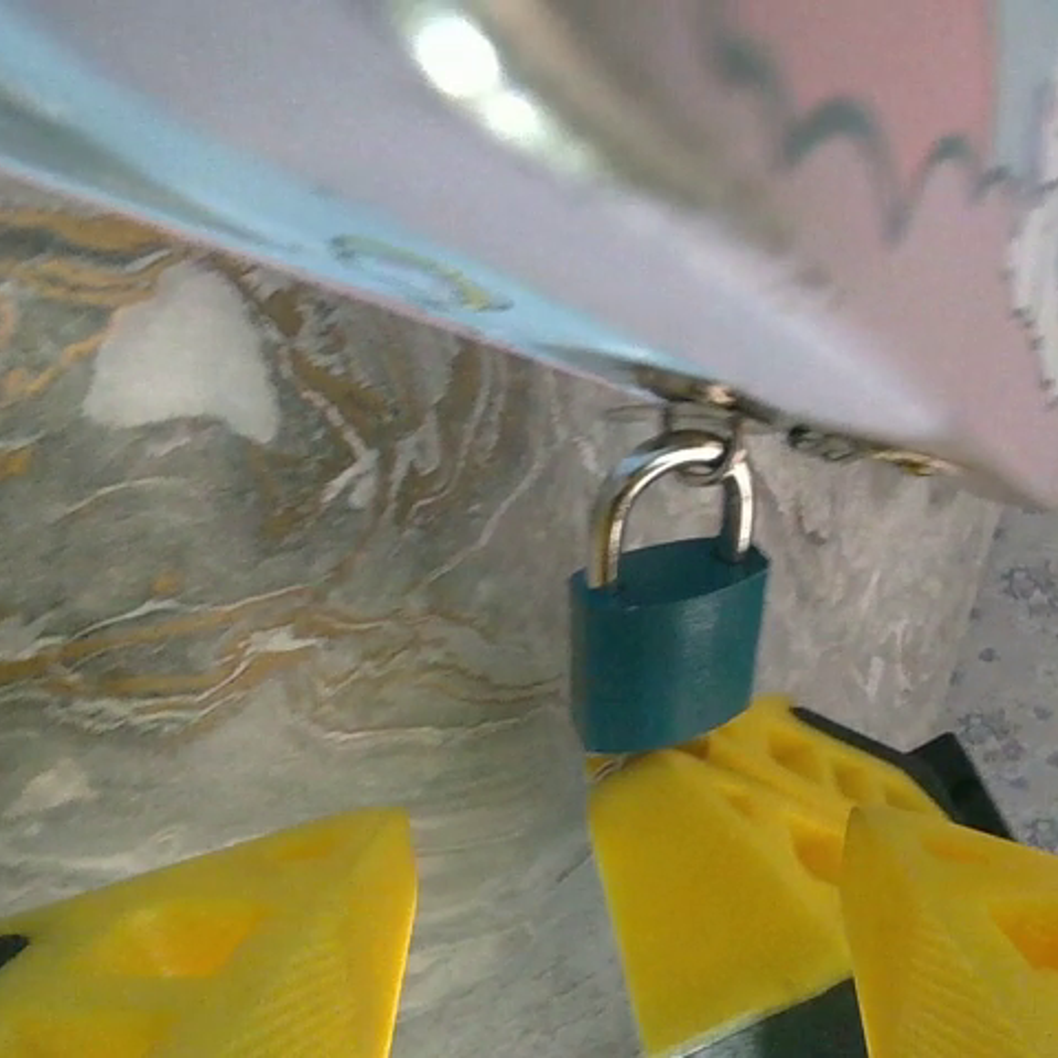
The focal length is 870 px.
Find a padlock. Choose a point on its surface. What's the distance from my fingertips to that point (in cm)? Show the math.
Where the fingertips would meet: pixel (626, 855), depth ≈ 9.3 cm
Padlock: pixel (664, 616), depth ≈ 10.0 cm
Forward = object depth - fingertip depth = 10.0 - 9.3 = 0.7 cm
Right of the fingertips ≈ 0.4 cm
Down from the fingertips ≈ -2.5 cm
Total distance = √(forward² + right² + down²) = √(0.7² + 0.4² + (-2.5)²) = 2.6 cm
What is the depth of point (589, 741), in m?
0.111
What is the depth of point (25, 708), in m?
0.086
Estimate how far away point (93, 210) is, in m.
0.079
